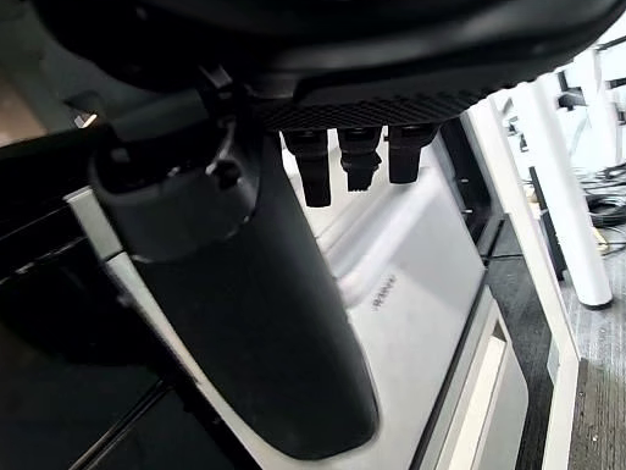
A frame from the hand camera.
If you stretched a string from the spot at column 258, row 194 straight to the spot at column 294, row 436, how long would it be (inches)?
My estimate is 2.4 in.
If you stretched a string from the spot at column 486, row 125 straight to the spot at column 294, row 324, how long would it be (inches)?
My estimate is 18.7 in.
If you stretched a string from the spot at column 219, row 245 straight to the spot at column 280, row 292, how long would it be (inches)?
My estimate is 0.6 in.
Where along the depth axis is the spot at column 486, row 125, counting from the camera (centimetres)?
Its depth is about 46.5 cm.
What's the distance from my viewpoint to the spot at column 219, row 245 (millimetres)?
65 mm from the camera.
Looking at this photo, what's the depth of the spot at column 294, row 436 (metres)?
Approximately 0.089 m.
